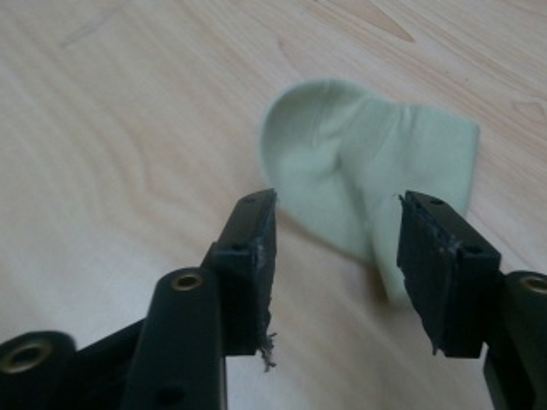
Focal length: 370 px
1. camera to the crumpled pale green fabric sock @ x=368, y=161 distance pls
6.3 in.
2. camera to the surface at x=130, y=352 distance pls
2.7 in.
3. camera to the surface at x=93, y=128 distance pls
8.2 in.
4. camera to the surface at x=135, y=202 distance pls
7.5 in.
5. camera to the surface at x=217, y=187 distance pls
7.4 in.
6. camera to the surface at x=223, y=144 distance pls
7.7 in.
